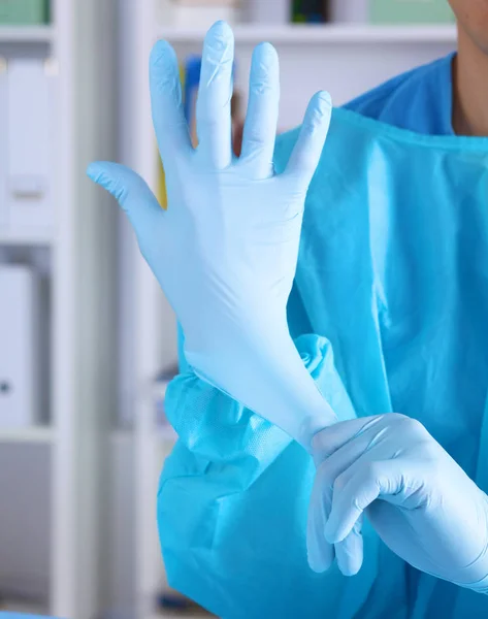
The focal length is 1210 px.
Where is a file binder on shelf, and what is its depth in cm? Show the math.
Location: (29, 142)
Opposite edges: (29, 227), (31, 60)
Size in the image = √((31 - 29)² + (227 - 60)²) = 167 px
True size ≈ 31.0 cm
Depth = focal length × true size / size in the image = 1210 × 31.0 / 167 = 224.6 cm
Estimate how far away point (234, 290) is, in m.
1.107
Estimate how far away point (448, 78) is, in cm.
130.6
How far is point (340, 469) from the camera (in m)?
1.031
